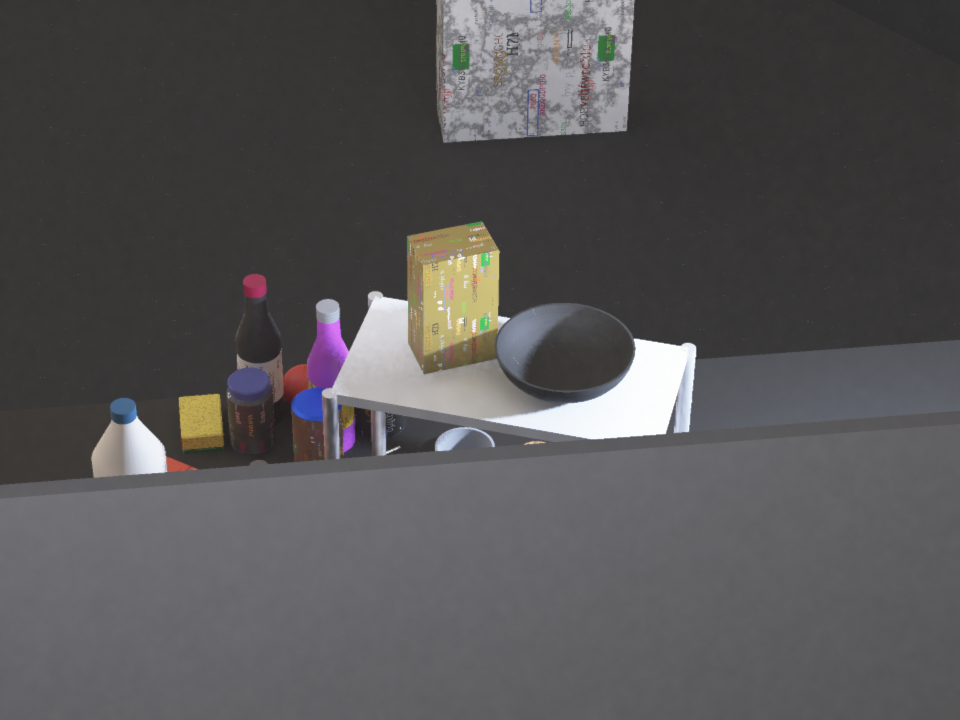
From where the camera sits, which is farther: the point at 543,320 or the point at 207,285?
the point at 207,285

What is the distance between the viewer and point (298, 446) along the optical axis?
3.109 meters

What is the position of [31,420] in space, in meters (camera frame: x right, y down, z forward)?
(-0.614, 0.083, 3.241)

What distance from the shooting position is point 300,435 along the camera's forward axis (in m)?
3.092

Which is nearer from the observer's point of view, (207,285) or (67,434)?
(67,434)

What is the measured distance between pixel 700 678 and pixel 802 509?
260mm

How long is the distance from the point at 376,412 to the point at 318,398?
79mm

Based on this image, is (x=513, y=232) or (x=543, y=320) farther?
(x=513, y=232)

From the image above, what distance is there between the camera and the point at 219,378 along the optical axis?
4.430 meters

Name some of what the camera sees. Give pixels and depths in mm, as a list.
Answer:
- bottle (261,340): 3141 mm
- box (452,297): 2798 mm

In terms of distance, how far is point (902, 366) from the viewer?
334.9 cm

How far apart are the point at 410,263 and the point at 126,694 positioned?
633 millimetres

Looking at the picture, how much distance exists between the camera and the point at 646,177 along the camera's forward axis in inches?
194.73

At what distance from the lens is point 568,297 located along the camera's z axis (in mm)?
4630

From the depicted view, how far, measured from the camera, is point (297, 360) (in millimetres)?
4473

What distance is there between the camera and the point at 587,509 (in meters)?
2.410

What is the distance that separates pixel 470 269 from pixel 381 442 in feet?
1.384

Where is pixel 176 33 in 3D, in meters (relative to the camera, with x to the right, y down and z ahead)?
(-0.688, -0.740, 5.363)
